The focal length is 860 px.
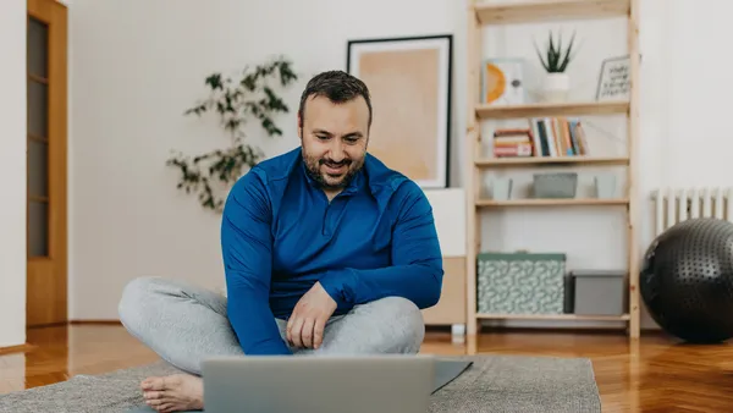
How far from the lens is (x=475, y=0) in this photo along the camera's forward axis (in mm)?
4566

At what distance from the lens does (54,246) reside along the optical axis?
16.9ft

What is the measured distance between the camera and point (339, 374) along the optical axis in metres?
1.24

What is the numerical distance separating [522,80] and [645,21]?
2.34 feet

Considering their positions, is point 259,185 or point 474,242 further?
point 474,242

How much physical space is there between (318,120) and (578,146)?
9.13 ft

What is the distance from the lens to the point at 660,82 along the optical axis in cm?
447

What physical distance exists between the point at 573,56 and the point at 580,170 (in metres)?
0.60

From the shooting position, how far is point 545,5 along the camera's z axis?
440 cm

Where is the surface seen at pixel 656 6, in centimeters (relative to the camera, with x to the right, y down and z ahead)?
(151, -104, 448)

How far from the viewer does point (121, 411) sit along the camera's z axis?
2049 mm

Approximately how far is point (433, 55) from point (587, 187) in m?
1.09

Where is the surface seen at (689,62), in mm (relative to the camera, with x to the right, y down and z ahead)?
(1657, -736, 4422)

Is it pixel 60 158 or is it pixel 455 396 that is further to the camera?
pixel 60 158

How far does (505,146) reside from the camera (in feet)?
14.6

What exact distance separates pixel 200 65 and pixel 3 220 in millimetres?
1765

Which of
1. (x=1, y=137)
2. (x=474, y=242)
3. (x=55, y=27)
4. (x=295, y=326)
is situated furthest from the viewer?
(x=55, y=27)

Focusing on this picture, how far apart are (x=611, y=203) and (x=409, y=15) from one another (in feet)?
4.99

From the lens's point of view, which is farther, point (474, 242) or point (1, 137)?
point (474, 242)

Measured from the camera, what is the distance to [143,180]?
5.18 meters

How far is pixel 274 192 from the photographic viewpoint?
1972 millimetres

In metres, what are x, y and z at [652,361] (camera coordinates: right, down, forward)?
(1.06, 0.57, 3.19)

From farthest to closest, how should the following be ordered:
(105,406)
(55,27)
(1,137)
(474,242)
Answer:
(55,27)
(474,242)
(1,137)
(105,406)
